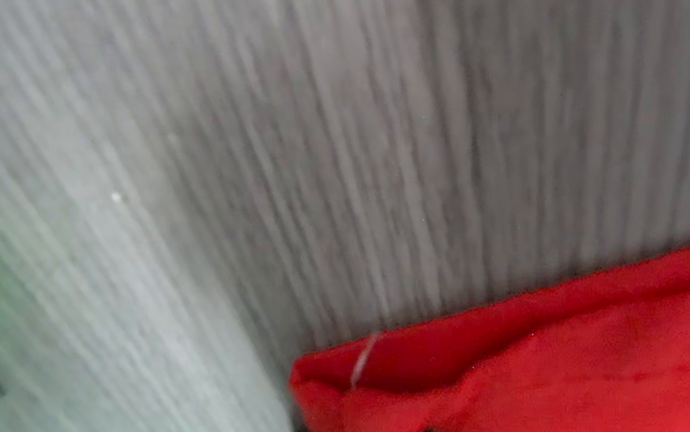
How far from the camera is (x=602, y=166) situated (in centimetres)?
6.3

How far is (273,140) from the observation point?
0.06 metres

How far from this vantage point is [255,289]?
0.07 meters

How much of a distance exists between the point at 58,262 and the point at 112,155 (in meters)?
0.02

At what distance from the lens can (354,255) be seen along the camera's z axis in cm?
7.0

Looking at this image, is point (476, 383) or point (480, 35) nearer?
point (480, 35)

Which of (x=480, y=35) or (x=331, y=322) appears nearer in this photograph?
(x=480, y=35)

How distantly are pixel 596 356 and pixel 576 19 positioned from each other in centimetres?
5.4

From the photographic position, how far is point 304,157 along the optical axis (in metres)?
0.06

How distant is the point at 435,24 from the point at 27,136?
54 mm

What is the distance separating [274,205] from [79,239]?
29mm

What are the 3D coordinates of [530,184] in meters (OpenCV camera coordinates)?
(0.027, -0.004, 0.064)

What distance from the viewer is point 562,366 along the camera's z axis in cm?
8.0

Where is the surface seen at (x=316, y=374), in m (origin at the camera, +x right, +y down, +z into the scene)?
(-0.005, 0.027, 0.083)

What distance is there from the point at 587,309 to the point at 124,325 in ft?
0.25

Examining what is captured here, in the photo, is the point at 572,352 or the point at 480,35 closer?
the point at 480,35

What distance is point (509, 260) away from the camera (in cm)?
7.2

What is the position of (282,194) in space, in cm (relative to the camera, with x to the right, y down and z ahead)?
(-0.9, -0.3, 6.4)

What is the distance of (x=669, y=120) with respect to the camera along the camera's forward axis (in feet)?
0.20

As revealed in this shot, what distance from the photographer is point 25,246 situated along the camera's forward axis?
6.8 cm
